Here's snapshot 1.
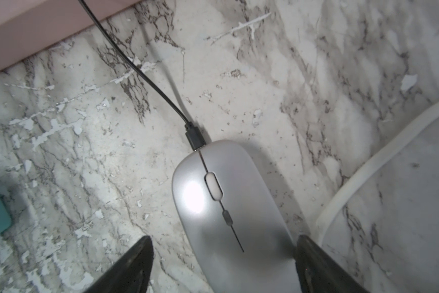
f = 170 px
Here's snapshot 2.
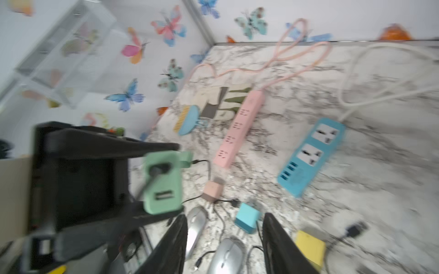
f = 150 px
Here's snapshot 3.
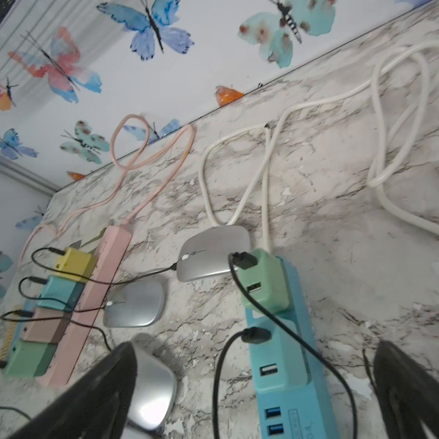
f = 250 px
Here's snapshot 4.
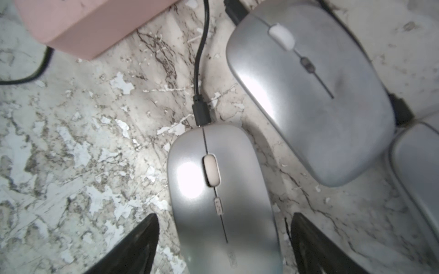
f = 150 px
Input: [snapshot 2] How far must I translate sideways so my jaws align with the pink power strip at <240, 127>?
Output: Right: 50 millimetres.
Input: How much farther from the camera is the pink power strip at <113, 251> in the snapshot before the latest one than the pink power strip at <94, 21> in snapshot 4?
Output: 327 millimetres.
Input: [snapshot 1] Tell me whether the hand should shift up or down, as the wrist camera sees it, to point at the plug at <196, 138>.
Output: Up.
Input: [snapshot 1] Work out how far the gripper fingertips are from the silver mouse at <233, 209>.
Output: 22 millimetres.
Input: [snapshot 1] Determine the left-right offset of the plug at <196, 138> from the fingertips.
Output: Left: 17 millimetres.
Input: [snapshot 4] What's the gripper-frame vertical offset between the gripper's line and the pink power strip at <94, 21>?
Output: Up: 102 millimetres.
